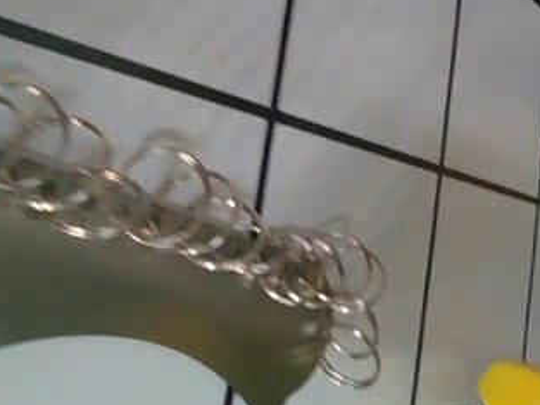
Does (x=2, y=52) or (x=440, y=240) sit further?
(x=440, y=240)

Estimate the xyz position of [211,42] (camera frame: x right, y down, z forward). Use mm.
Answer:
(-16, -44, 185)

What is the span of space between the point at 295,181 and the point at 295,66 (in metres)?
0.04

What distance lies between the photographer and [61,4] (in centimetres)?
15.3

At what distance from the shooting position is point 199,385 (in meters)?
0.19

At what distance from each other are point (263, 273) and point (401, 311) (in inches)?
3.09

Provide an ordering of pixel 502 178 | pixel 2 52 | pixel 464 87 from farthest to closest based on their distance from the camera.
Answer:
1. pixel 502 178
2. pixel 464 87
3. pixel 2 52

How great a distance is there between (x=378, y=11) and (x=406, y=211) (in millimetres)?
76

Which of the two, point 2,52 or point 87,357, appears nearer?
point 2,52

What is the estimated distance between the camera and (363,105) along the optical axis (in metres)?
0.24

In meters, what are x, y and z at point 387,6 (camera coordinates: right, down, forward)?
(0.043, -0.072, 0.242)

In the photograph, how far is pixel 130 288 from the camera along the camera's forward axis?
0.567 ft

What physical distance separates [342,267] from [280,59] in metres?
0.07

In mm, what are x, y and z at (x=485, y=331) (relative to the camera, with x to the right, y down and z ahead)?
(98, 58, 313)

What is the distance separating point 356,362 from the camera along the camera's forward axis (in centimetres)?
24.4

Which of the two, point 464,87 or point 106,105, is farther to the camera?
point 464,87

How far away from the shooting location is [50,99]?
15.2 cm

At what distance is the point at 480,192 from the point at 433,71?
2.55 inches

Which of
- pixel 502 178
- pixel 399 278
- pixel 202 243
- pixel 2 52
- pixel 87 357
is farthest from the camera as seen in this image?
pixel 502 178

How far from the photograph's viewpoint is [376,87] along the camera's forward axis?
24.1 cm

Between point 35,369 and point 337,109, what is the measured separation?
0.399ft

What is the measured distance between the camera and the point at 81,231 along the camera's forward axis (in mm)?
162

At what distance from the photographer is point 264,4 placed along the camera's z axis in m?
0.20
